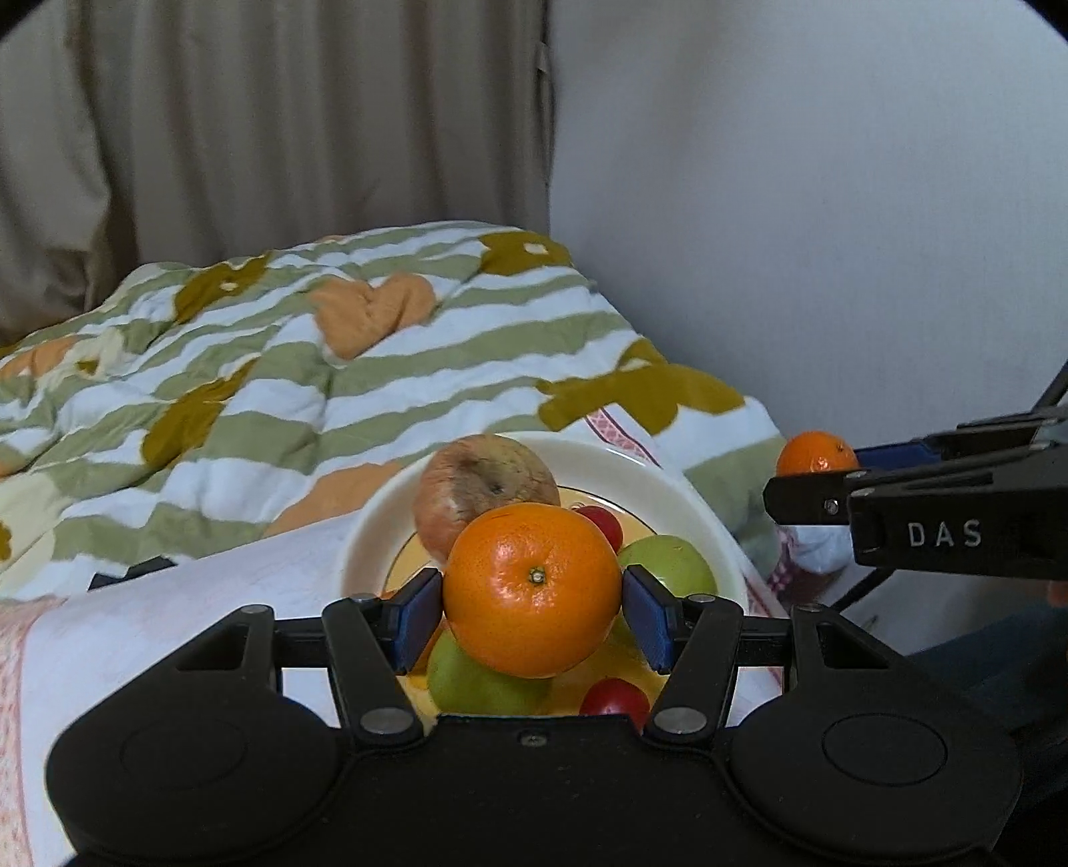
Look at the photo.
How far is the blemished apple at pixel (480,473) from me, looking through this camera in centimetres? Reply in plain English.
I'd estimate 22.8 centimeters.
Is the orange at pixel (532,588) small enough across to fit a 4 centimeters opening? Reply YES or NO.
NO.
What's the distance from my viewpoint to the orange at pixel (532,588) in centimetres? Reply in plain English.
13.4 centimeters from the camera.
